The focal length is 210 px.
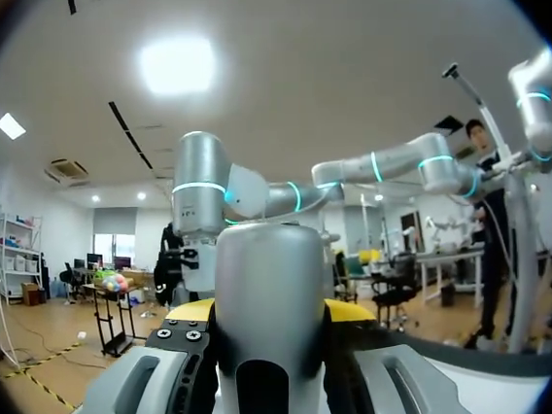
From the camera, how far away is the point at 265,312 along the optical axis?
7.0 cm

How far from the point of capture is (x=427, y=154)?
0.471m

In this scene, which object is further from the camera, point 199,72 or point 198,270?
point 199,72

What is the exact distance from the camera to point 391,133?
105.40 inches

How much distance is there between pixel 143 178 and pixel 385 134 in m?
4.341

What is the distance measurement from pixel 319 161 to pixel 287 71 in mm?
2051

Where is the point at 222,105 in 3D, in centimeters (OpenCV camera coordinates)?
(-59.6, -113.7, 204.6)

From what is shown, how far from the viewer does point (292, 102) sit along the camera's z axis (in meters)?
2.118

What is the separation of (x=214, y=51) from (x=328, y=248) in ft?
7.356

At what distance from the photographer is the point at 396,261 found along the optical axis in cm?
242.0

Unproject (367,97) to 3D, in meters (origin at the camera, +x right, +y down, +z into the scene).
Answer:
(1.065, -1.279, 1.982)

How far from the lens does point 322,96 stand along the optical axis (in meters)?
2.031

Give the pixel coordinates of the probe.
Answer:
(269,293)

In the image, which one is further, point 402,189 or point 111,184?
point 402,189

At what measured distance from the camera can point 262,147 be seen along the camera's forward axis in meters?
3.008

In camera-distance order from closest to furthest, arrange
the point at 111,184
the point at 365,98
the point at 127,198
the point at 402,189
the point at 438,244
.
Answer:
the point at 365,98 → the point at 438,244 → the point at 111,184 → the point at 127,198 → the point at 402,189

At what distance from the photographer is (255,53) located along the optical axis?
1433 millimetres

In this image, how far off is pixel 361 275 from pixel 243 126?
2.312m
